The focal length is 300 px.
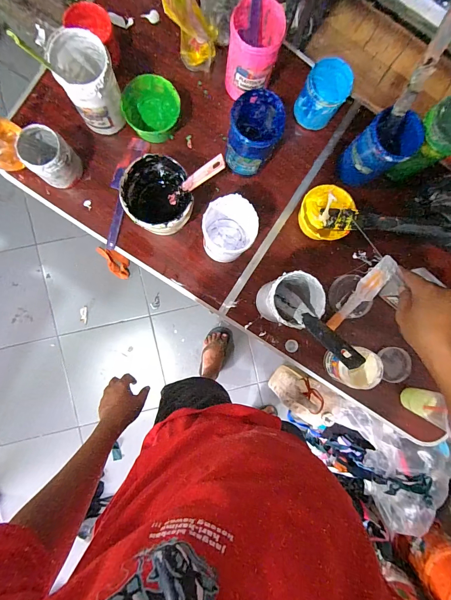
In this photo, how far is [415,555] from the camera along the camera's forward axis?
44.04 inches

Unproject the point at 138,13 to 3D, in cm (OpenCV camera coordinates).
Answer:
(-18.6, -61.2, 64.5)

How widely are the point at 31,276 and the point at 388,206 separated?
1.32 metres

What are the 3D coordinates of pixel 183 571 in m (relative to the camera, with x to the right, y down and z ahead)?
(-0.027, 0.176, 0.196)

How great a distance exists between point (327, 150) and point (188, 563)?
0.76m

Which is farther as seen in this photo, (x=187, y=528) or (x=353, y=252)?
(x=353, y=252)

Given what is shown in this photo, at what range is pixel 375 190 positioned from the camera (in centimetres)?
65.5

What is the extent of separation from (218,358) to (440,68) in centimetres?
153.9

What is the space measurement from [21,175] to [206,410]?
1.956 ft

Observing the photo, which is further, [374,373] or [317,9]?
[317,9]

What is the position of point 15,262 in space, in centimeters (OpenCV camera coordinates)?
(-87.3, -15.7, 125.5)

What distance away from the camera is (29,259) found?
1263 millimetres

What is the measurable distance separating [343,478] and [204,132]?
4.218ft

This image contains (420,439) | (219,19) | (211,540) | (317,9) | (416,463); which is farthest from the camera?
(317,9)

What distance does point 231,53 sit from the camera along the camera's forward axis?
562mm

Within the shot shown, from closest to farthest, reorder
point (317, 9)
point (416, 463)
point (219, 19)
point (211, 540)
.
point (211, 540)
point (219, 19)
point (416, 463)
point (317, 9)

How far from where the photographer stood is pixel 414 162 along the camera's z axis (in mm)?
594

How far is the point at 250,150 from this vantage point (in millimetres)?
574

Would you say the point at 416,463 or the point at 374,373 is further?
the point at 416,463

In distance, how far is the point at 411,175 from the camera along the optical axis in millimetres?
606

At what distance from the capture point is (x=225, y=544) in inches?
8.84

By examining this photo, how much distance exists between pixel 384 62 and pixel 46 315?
5.836ft

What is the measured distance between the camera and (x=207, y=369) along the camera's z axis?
1254 mm
